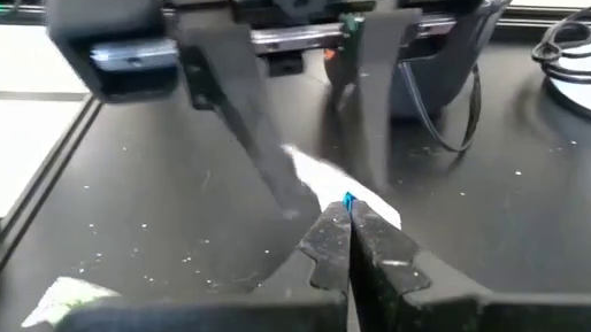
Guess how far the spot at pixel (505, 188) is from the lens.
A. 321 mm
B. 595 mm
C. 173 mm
A
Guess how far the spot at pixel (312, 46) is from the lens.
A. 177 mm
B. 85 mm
A
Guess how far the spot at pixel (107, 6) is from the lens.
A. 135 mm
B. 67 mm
A
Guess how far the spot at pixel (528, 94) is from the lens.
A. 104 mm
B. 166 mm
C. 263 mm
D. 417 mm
D
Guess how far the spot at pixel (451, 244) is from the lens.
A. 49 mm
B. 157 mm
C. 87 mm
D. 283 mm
D
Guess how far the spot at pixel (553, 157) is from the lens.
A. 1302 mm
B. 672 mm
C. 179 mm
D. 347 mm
D
